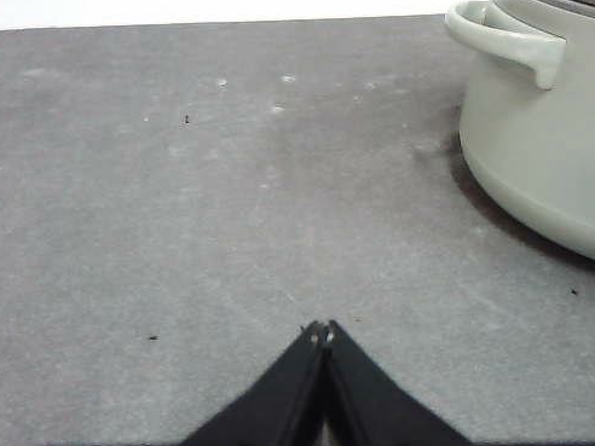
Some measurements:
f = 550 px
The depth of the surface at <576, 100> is 25.2 centimeters.
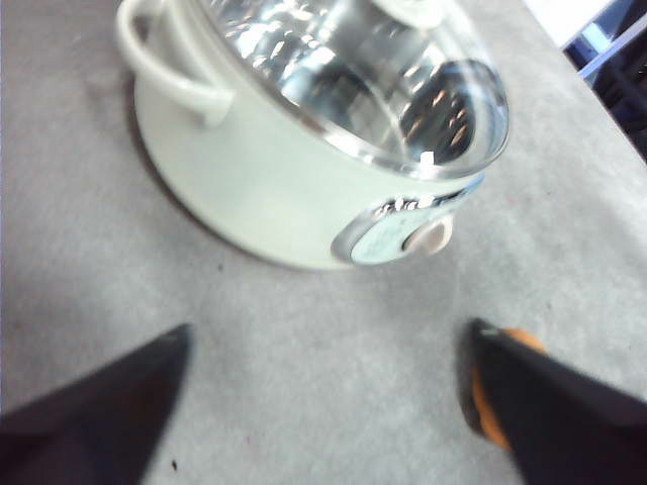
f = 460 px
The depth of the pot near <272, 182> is 25.4 centimeters.
